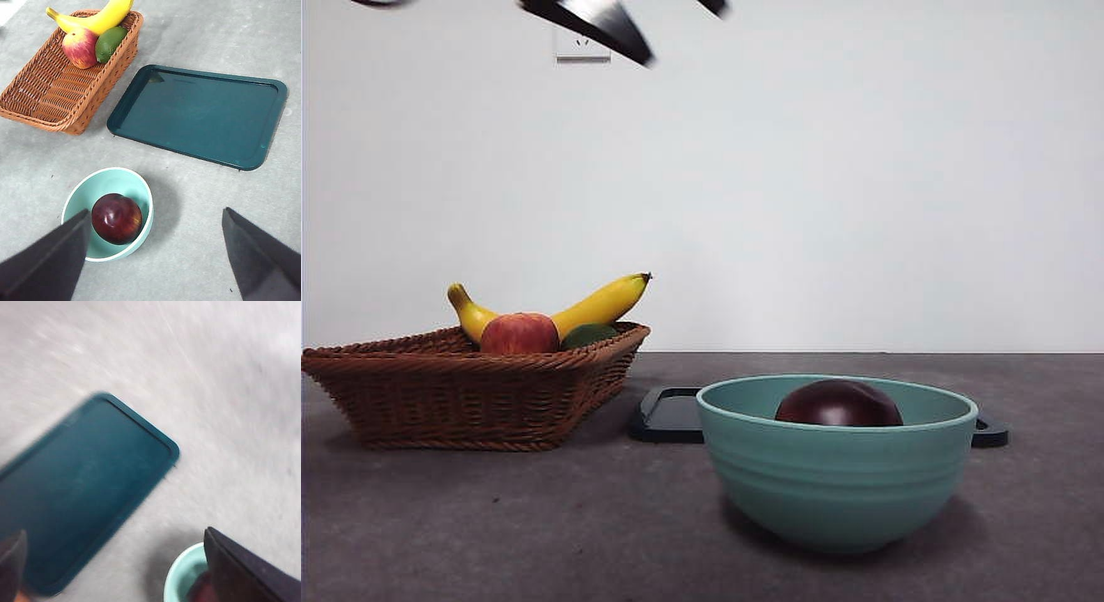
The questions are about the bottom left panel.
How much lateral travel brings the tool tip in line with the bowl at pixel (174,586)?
65 millimeters right
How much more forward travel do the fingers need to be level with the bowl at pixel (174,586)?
184 millimeters
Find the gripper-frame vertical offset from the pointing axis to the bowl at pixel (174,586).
190 millimeters down
